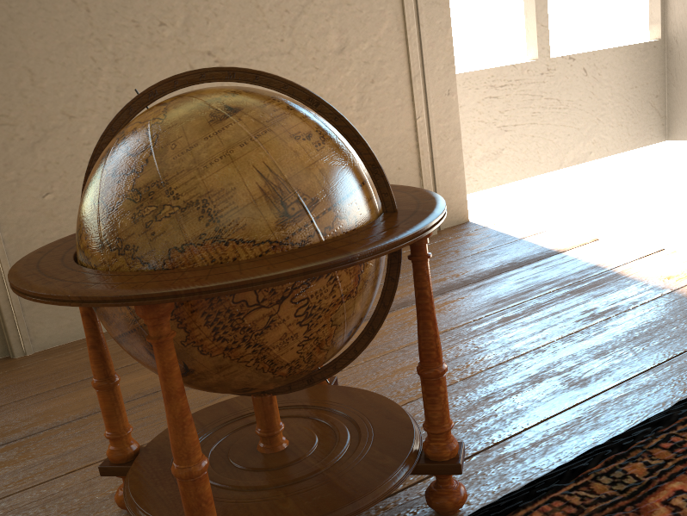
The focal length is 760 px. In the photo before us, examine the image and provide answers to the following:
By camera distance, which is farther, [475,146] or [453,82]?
[475,146]

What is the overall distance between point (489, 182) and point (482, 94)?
0.85m

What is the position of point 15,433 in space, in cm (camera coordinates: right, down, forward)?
(-149, 80, 345)

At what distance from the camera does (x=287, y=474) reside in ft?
7.58

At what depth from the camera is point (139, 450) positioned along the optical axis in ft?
8.63

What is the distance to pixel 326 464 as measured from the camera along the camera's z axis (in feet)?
7.62

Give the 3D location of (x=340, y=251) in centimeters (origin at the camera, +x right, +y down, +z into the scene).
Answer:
(-1, -1, 181)

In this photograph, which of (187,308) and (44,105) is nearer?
(187,308)

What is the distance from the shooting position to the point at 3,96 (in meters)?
4.28

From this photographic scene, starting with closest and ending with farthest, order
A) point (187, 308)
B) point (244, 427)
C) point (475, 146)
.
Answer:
point (187, 308) < point (244, 427) < point (475, 146)

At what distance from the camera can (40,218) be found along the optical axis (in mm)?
4464

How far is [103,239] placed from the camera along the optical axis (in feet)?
6.46

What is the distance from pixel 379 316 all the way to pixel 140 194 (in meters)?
0.78

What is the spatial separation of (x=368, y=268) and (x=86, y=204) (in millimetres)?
777

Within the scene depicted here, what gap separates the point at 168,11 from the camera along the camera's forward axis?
4698 millimetres

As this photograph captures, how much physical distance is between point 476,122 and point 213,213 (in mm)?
5874

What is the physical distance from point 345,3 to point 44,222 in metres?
2.49

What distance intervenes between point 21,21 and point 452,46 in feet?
10.3

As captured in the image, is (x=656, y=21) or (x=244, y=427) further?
(x=656, y=21)

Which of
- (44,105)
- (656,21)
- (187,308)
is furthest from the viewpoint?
(656,21)

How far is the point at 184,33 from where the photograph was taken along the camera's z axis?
4769 mm

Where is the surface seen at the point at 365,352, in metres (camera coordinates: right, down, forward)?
(0.11, 0.48, 3.82)

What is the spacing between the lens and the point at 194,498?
1892mm
